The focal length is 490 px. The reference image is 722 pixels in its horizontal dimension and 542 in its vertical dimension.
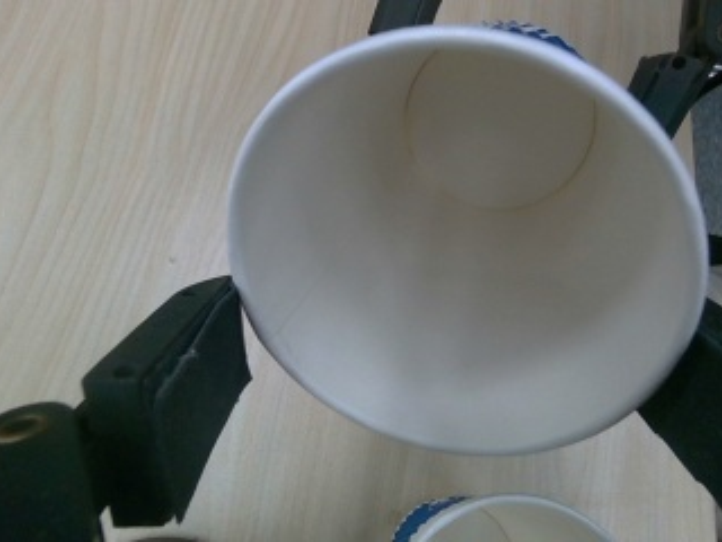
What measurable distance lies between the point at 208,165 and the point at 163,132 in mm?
33

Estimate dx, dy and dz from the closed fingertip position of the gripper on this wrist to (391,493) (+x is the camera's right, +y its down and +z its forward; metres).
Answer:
(-0.001, 0.093, 0.106)

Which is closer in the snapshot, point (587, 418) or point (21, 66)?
point (587, 418)

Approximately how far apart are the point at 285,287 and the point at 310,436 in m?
0.154

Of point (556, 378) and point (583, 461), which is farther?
point (583, 461)

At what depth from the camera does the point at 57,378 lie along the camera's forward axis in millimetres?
228

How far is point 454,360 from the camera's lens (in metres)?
0.101

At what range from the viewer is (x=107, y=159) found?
26.5cm

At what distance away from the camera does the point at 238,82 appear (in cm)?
28.6

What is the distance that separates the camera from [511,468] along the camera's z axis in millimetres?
225

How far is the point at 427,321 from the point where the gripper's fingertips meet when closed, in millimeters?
8

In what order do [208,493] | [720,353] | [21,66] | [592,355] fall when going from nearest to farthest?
[720,353]
[592,355]
[208,493]
[21,66]

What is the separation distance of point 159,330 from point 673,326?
0.242 ft

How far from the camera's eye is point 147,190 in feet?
0.854

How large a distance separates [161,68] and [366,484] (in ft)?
0.825

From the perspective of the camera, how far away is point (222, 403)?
0.264 ft

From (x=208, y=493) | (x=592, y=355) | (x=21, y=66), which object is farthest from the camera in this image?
(x=21, y=66)

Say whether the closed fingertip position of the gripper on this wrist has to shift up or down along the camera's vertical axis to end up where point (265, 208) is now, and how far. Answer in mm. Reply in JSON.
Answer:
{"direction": "up", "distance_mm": 18}

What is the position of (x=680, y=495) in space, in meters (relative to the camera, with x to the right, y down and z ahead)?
(0.151, 0.107, 0.224)

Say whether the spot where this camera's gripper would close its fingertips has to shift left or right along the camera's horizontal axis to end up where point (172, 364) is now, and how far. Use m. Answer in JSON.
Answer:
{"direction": "left", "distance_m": 0.039}

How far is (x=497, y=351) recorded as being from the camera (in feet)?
0.328

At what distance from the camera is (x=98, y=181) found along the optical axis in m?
0.260

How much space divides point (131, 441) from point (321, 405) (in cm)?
17.3

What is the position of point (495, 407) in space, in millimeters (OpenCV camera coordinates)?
(26, 26, 93)

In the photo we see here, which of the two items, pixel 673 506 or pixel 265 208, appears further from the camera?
pixel 673 506

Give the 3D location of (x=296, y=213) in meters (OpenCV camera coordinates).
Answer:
(-0.011, -0.010, 0.089)

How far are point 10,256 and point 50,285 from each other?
0.026m
